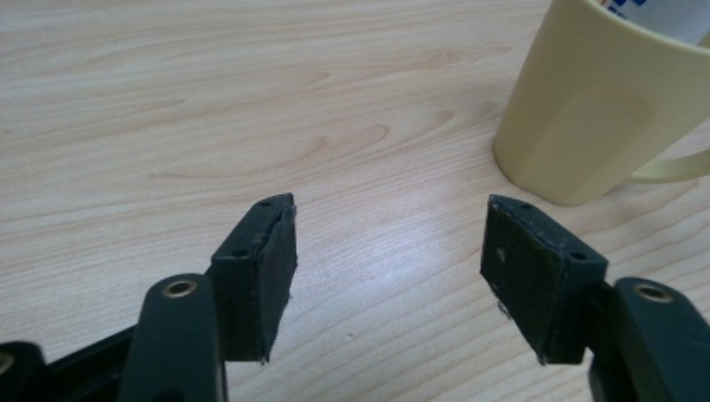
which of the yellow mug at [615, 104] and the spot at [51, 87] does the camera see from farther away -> spot at [51, 87]
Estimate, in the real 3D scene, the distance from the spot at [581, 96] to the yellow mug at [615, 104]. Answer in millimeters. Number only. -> 13
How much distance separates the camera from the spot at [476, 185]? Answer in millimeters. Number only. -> 213
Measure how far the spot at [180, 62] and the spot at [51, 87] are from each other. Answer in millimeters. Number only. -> 77
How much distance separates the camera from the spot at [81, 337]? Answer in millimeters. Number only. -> 145
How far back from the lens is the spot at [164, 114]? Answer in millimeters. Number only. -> 220
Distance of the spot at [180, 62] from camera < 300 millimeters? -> yes
